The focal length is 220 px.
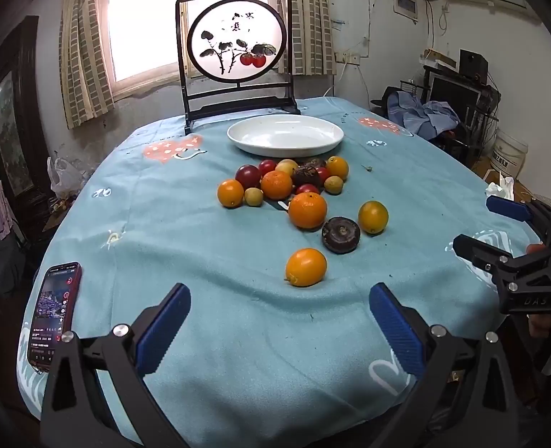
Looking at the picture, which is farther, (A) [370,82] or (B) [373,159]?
(A) [370,82]

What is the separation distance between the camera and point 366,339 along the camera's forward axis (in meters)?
0.145

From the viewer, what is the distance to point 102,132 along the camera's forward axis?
966 millimetres

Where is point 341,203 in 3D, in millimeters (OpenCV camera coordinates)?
(93, -29, 300)

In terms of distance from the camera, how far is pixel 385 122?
58.4 centimetres

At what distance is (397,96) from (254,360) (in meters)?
1.462

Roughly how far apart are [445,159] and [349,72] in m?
1.127

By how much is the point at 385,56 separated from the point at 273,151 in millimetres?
1510

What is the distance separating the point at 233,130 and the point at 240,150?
7.4 centimetres

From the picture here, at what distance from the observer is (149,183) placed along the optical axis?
0.358 meters

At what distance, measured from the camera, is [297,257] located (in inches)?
7.72

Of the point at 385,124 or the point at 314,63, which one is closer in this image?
the point at 385,124

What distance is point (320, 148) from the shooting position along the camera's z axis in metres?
0.370

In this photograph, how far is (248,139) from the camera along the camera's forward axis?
1.550 ft

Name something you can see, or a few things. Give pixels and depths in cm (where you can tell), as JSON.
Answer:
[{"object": "table", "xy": [207, 353], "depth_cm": 14.7}, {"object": "empty white plate", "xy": [285, 134], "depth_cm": 49.7}, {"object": "yellow-orange fruit", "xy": [373, 217], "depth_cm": 23.5}, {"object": "dark brown fruit", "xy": [341, 234], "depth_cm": 23.0}, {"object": "phone", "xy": [53, 317]}, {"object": "dark stand", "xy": [236, 55], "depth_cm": 51.6}]

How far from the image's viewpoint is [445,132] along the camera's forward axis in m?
0.820

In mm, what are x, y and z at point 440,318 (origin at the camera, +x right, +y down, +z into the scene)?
(151, 87, 147)

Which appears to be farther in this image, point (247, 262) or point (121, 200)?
point (121, 200)
